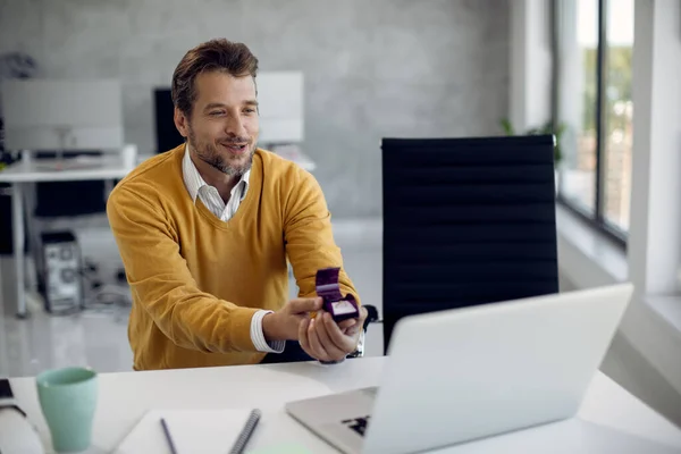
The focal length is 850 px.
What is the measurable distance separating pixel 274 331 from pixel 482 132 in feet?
15.9

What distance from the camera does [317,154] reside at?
6219 millimetres

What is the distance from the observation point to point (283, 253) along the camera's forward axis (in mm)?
2080

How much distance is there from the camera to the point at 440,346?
1.07 metres

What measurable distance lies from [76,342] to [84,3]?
270 centimetres

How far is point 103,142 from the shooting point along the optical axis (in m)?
4.70

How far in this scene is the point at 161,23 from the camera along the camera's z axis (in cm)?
587

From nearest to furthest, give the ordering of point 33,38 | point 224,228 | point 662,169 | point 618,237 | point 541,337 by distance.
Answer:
point 541,337 < point 224,228 < point 662,169 < point 618,237 < point 33,38

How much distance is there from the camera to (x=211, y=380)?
1.52 m

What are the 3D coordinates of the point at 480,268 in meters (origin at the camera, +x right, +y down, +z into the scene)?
(0.35, 0.10, 2.15)

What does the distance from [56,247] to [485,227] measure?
10.2 feet

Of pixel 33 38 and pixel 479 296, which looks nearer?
pixel 479 296

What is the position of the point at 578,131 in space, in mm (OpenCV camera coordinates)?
(1466, -591, 5258)

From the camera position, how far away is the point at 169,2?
586cm

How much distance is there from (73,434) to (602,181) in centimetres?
389

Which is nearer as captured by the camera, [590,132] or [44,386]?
[44,386]

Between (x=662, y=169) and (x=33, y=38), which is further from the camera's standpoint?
(x=33, y=38)

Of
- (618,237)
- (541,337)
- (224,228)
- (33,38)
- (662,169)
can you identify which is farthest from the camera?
(33,38)

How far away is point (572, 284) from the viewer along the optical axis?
4504mm

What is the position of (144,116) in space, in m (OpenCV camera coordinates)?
(-1.37, -0.78, 5.98)

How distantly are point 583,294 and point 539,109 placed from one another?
4.74 metres

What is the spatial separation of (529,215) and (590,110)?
3.04 meters

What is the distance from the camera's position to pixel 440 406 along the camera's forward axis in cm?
116
